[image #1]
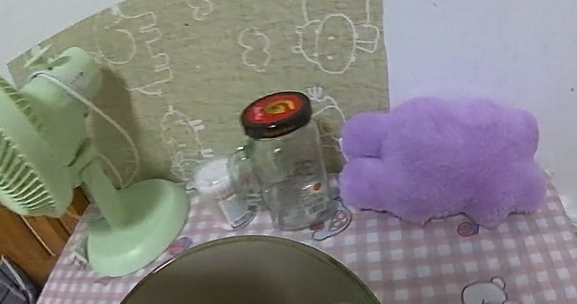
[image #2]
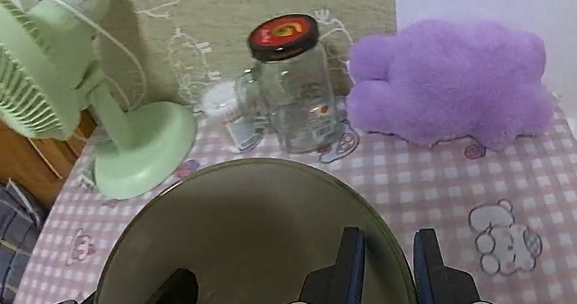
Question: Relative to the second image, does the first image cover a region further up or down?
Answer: Up

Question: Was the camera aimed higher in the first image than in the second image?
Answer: Yes

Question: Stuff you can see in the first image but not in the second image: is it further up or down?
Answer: Up

